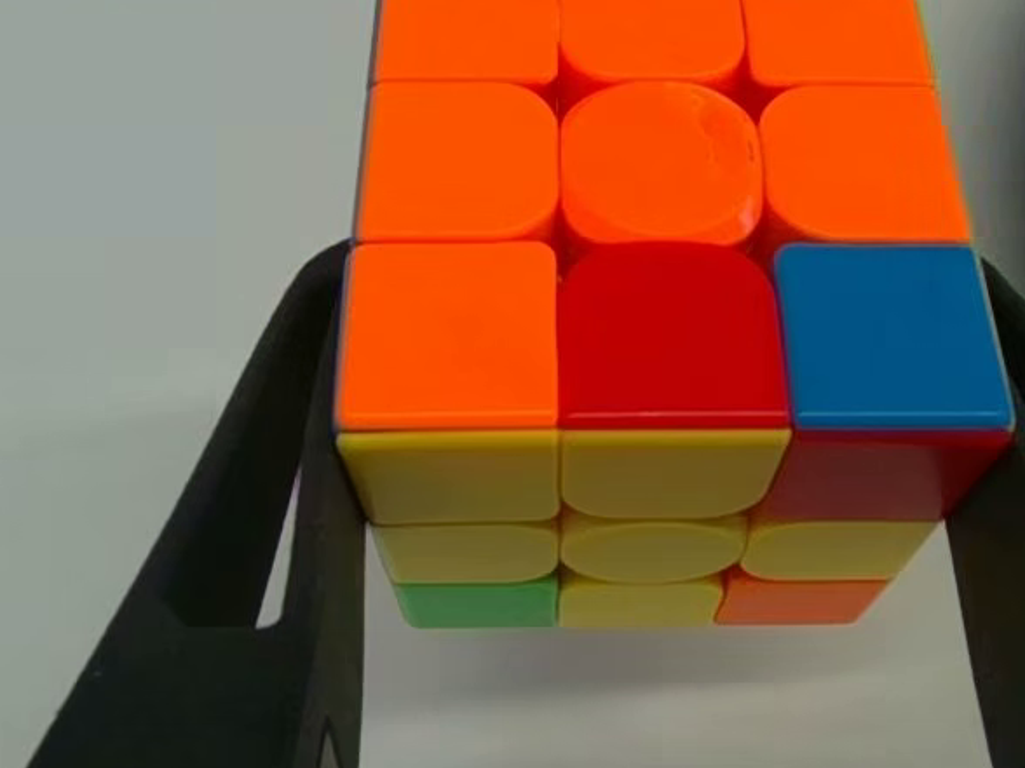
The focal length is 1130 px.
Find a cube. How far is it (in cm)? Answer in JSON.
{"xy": [678, 408], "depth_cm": 9.8}
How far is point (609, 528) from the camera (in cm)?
11.5
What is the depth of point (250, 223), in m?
0.225
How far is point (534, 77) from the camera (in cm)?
11.6
